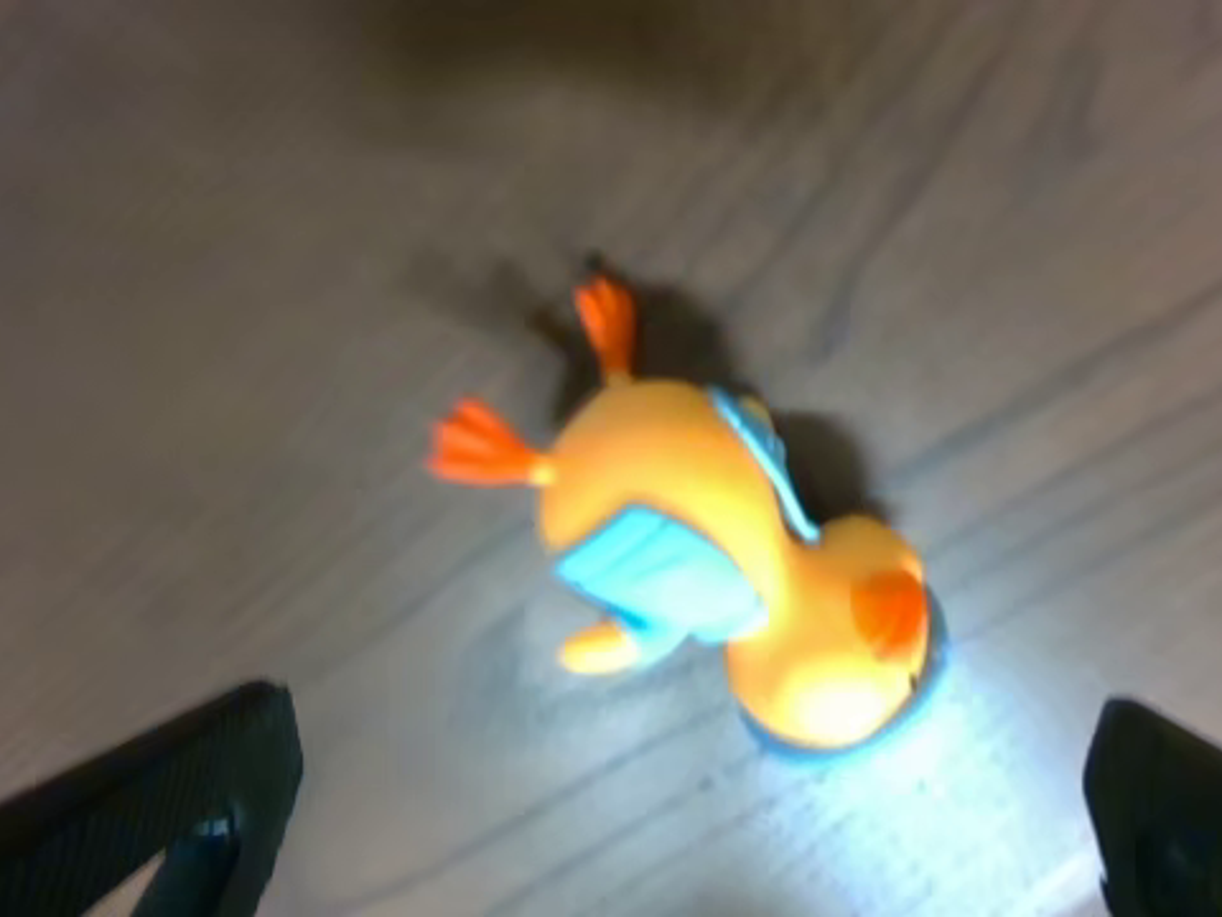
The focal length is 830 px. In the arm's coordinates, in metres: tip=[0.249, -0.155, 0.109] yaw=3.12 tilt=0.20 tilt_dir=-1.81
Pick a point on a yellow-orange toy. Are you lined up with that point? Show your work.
Yellow-orange toy: at (683, 538)
Where the gripper would land: (665, 552)
Error right in the image ≈ 0.004 m
Error up in the image ≈ 0.002 m
Image right, in the arm's axes = (cos(yaw), sin(yaw)) = (cos(3.12), sin(3.12)) = (-1.000, 0.022)
Image up, in the arm's axes = (-sin(yaw), cos(yaw)) = (-0.022, -1.000)
Move = error right × image right + error up × image up = 0.004 × (-1.000, 0.022) + 0.002 × (-0.022, -1.000) = (-0.004, -0.002) m
New position = tip + move = (0.249, -0.155) + (-0.004, -0.002) = (0.245, -0.157) m
Distance to move = √((-0.004)² + (-0.002)²) = 0.004 m
Lined up (within 0.02 m)? 0.004 < 0.02, so yes
